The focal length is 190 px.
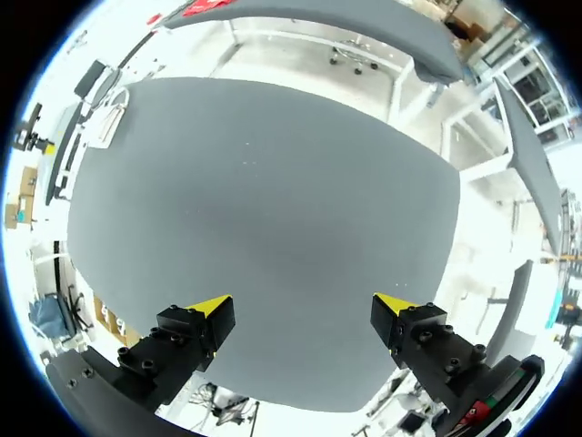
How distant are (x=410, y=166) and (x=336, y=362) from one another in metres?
0.44

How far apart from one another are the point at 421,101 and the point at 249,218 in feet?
3.31

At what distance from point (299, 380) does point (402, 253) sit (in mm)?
341

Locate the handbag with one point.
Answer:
[109,119]

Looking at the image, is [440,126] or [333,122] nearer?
[333,122]

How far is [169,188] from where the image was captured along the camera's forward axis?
323 mm

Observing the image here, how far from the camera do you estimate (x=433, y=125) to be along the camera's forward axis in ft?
3.79

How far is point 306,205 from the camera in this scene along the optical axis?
0.33 meters

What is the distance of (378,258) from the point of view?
33.2cm

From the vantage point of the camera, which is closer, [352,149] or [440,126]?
[352,149]

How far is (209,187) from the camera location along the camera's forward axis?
32.6 cm

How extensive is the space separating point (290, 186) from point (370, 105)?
1264 millimetres

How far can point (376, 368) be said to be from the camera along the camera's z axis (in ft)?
1.06

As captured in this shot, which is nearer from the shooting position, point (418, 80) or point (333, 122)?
point (333, 122)

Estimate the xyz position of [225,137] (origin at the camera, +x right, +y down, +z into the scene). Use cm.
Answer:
(-14.9, -17.4, 33.1)

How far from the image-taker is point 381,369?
1.057 feet

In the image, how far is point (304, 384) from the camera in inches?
12.40

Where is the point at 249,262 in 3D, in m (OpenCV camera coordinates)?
(-0.090, 0.064, 0.323)
